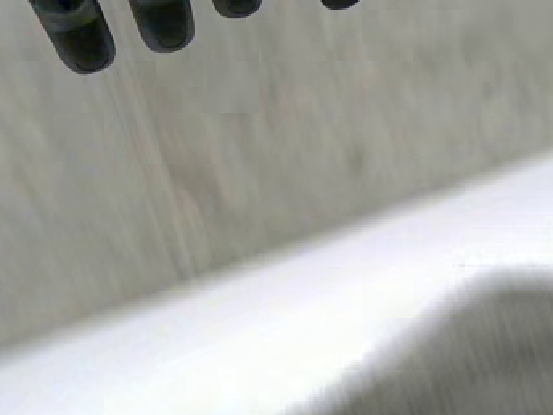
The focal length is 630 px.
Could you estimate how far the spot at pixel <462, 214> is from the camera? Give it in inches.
Roughly 26.9 inches.

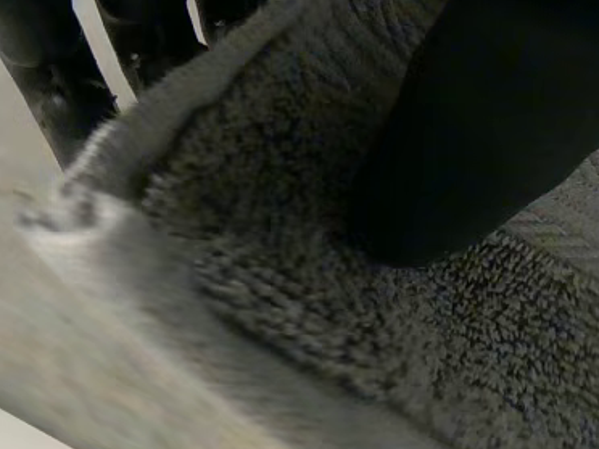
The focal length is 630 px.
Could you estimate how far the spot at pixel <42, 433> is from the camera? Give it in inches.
Roughly 28.1 inches.

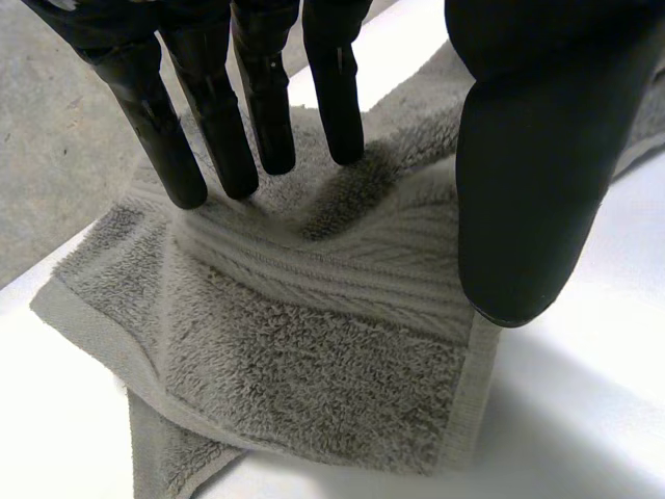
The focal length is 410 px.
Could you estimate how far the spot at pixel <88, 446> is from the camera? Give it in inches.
Roughly 14.2 inches.

